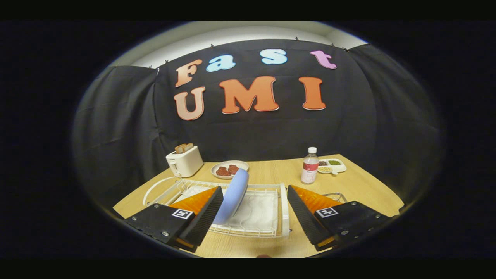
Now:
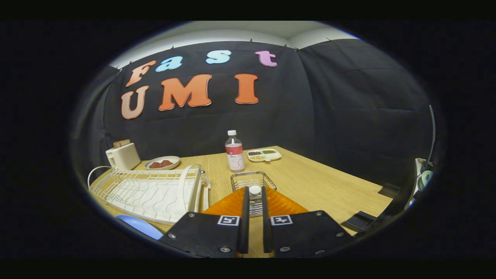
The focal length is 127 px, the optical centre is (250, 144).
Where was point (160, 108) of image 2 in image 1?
[224, 111]
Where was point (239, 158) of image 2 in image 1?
[314, 173]
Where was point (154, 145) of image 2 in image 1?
[217, 148]
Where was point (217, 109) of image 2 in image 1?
[284, 115]
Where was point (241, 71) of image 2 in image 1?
[304, 73]
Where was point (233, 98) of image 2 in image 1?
[300, 103]
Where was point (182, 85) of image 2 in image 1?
[244, 88]
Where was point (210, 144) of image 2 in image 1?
[277, 150]
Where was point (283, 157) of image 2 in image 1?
[347, 170]
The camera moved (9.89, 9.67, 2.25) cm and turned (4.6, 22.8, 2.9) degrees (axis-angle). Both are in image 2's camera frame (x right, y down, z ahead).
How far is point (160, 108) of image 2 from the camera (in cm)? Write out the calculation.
Match in image 1: (224, 111)
Lens distortion: too large to triangulate
Depth ≈ 60.0 cm
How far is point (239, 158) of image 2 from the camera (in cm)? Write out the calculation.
Match in image 1: (314, 173)
Lens distortion: too large to triangulate
Depth ≈ 43.7 cm
